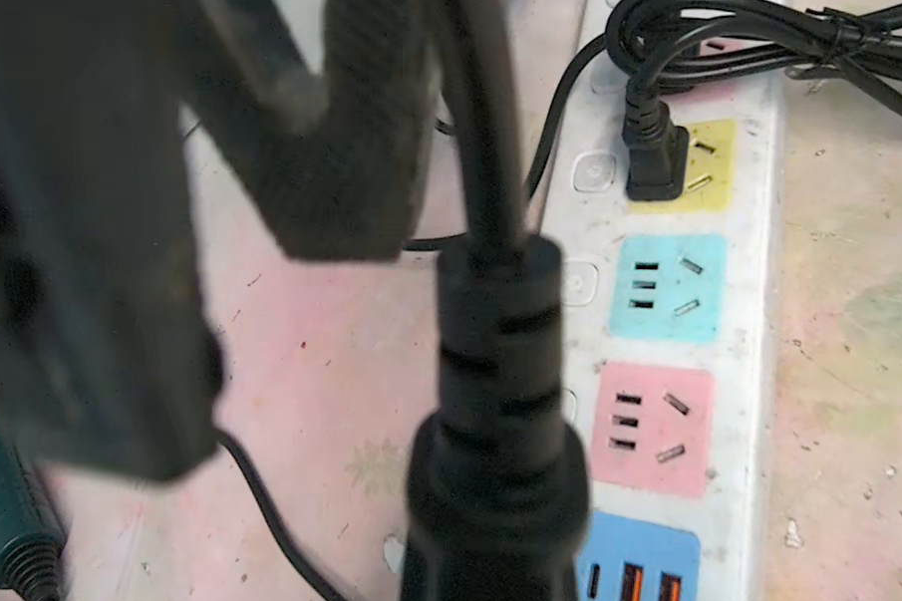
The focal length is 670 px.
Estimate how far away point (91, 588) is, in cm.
30.7
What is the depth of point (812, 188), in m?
0.23
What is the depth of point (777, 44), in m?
0.20
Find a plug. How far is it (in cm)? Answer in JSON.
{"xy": [652, 135], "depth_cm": 21.2}
